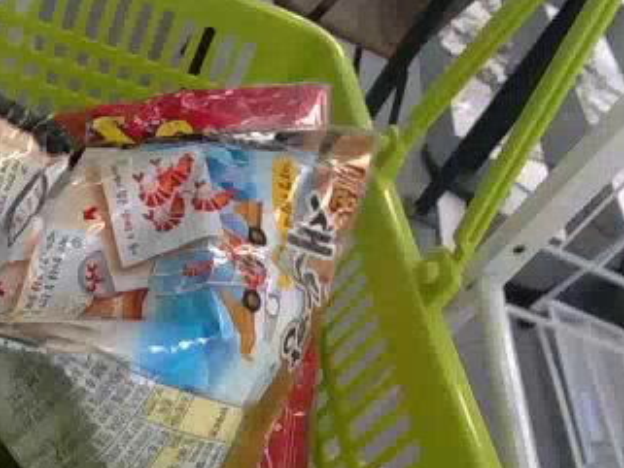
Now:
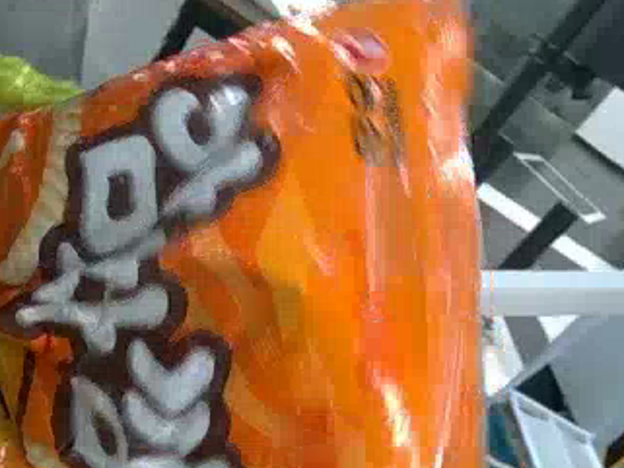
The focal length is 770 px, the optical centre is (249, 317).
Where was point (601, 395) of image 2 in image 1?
out of view
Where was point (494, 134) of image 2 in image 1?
out of view
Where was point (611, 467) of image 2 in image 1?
out of view
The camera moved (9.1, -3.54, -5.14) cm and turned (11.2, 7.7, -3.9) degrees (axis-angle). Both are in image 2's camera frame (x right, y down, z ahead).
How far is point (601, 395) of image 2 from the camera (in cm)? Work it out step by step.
Same point in image 1: out of view, so can't triangulate
Depth by eye: about 213.9 cm
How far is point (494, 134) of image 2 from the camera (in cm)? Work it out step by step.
Same point in image 1: out of view, so can't triangulate
Depth by eye: about 187.9 cm
